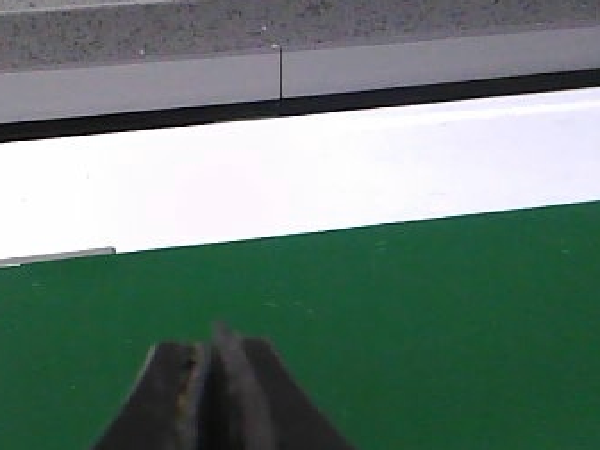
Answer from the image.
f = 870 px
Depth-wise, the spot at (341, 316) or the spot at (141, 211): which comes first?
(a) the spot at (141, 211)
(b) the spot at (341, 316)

(b)

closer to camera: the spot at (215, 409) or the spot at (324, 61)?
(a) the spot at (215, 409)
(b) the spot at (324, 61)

(a)

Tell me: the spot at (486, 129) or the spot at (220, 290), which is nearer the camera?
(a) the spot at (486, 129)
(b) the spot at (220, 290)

(b)

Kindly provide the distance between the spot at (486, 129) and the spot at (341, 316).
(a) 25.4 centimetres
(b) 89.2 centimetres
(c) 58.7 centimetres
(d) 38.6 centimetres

(a)

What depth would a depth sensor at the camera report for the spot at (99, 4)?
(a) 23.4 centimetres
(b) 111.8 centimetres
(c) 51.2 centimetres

(c)

